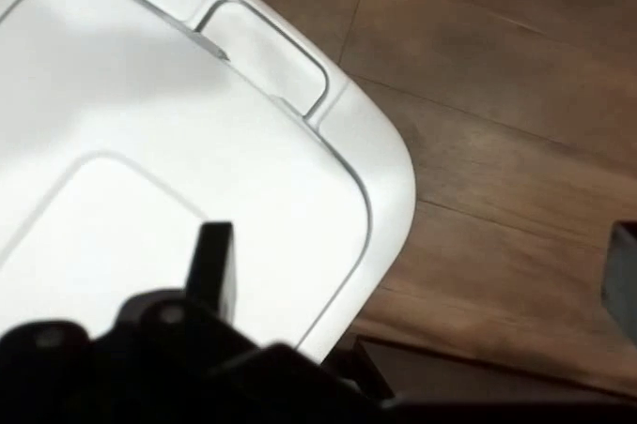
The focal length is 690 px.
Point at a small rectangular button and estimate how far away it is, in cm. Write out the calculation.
Position in the image: (268, 60)
Endpoints: (212, 10), (319, 99)
Apparent size = √((319 - 212)² + (99 - 10)²) = 139 px
Physical size ≈ 8.6 cm
Depth = focal length · physical size / apparent size = 690 · 8.6 / 139 = 42.7 cm
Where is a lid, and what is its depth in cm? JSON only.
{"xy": [141, 105], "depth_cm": 41.1}
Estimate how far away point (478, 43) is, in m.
1.059
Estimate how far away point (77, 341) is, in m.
0.107
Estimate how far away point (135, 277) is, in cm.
42.9
